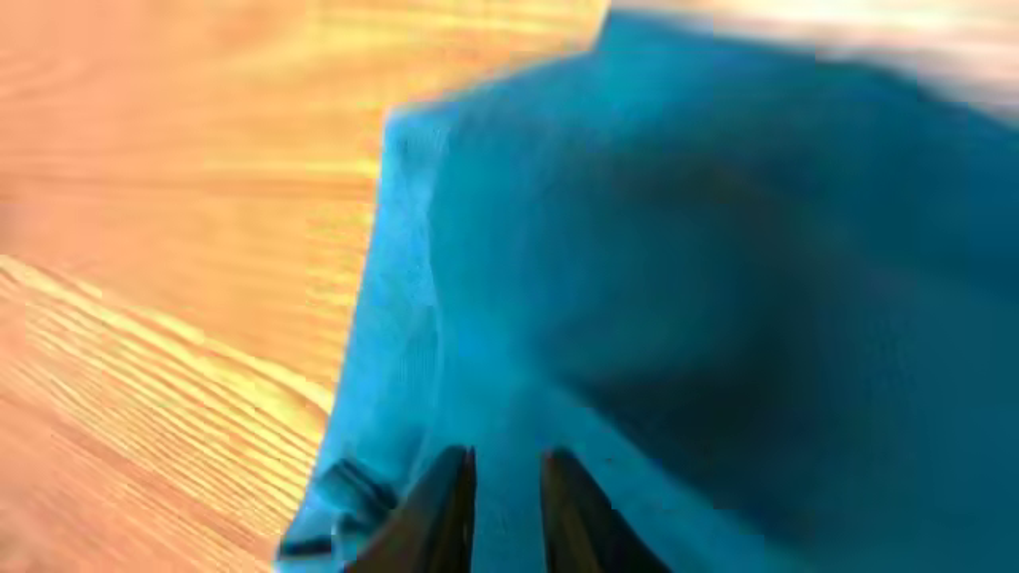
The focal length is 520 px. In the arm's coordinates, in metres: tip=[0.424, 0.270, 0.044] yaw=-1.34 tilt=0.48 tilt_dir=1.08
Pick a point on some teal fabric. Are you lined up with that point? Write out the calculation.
Teal fabric: pixel (691, 285)
Going straight down, the gripper lands at: (573, 391)
Gap right in the picture: about 0.029 m
Gap up in the picture: about 0.031 m
Picture right, in the arm's axes = (cos(yaw), sin(yaw)) = (cos(-1.34), sin(-1.34)) = (0.229, -0.973)
Picture up, in the arm's axes = (-sin(yaw), cos(yaw)) = (0.973, 0.229)
Move = gap right * picture right + gap up * picture up = 0.029 * (0.229, -0.973) + 0.031 * (0.973, 0.229) = (0.037, -0.021) m
New position = tip + move = (0.424, 0.270) + (0.037, -0.021) = (0.461, 0.249) m
Distance to move = sqrt(0.037^2 + (-0.021)^2) = 0.043 m
Lined up (within 0.02 m)? 0.043 >= 0.02, so no
